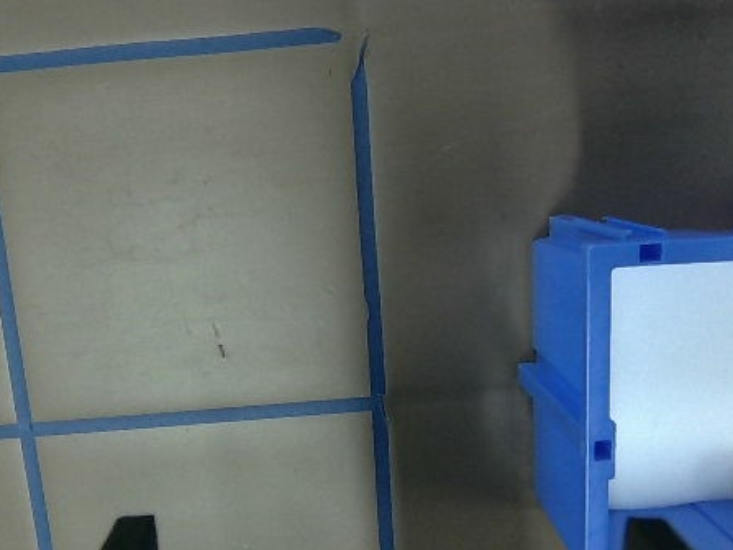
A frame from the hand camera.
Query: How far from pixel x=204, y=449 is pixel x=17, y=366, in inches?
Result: ~5 inches.
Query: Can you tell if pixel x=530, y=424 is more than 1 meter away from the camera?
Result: No.
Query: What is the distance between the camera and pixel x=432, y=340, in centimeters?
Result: ~51 centimeters.
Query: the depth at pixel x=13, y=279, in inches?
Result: ~19 inches.
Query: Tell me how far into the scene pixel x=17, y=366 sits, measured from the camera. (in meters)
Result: ~0.49 meters.
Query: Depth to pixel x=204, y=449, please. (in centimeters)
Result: ~51 centimeters.
